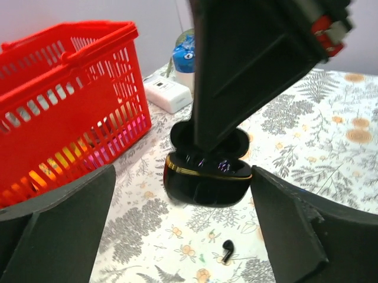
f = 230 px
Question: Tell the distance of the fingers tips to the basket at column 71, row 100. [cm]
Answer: 31.0

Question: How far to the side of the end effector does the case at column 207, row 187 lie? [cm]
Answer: right 1.4

